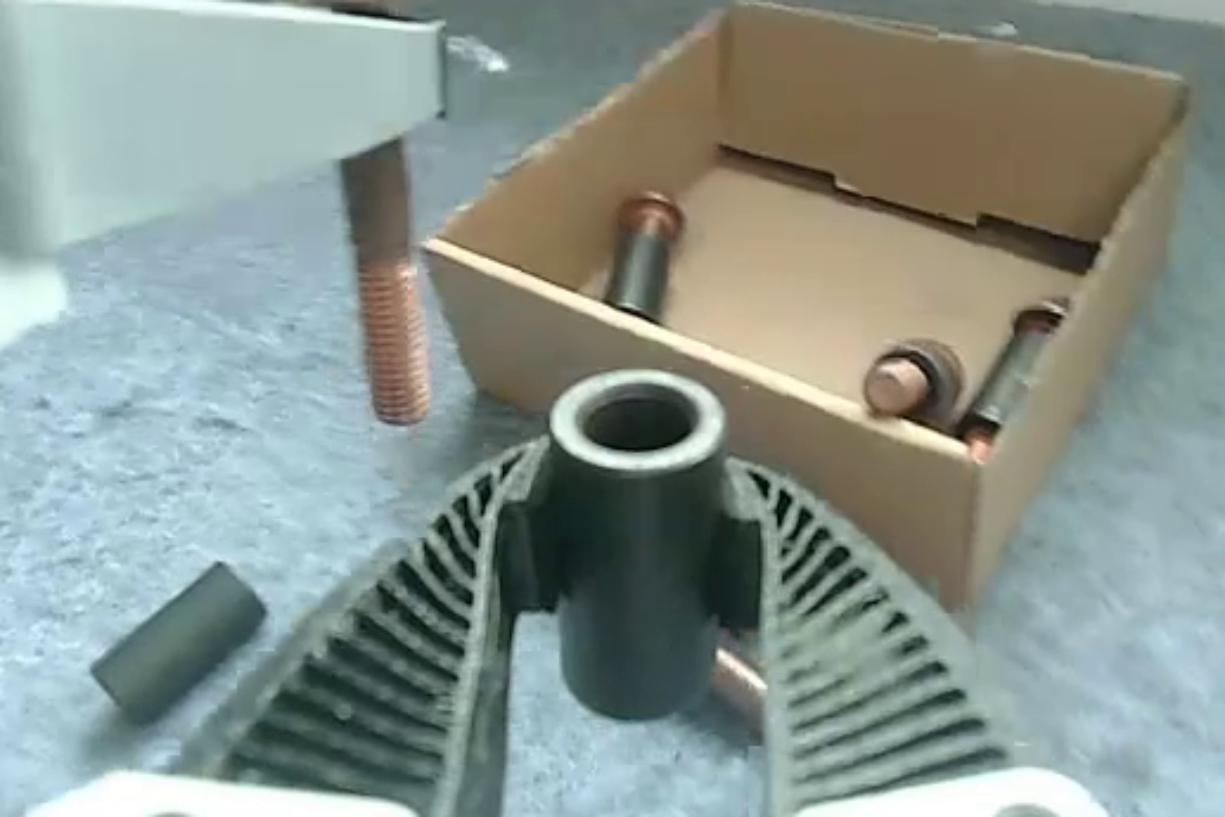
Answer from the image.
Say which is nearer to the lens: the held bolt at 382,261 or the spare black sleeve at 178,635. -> the held bolt
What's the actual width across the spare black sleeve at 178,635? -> around 18mm
